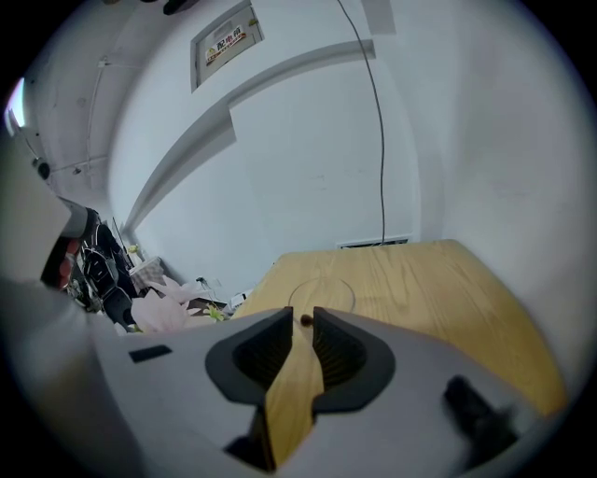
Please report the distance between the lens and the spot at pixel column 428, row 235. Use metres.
0.44 m
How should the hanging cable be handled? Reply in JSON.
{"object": "hanging cable", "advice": "Avoid pulling or snagging it; move it gently aside only if needed", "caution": "It may be connected to power"}
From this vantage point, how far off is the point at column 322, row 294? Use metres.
0.31 m
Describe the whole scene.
A fisheye view looks past a gripper with black fingers toward a light wooden table against white walls. A dark cable hangs down the wall behind the table, and a panel with a sign is set high up. Assorted items, including dark bags and pale pink material, are piled on the left.
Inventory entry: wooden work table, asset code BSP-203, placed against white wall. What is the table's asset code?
The table's asset code is BSP-203.
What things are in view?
A wooden table, a black gripper, a hanging cable, a panel with a sign on the wall, and a pile of assorted items on the left.
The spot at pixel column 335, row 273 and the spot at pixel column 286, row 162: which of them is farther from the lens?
the spot at pixel column 286, row 162
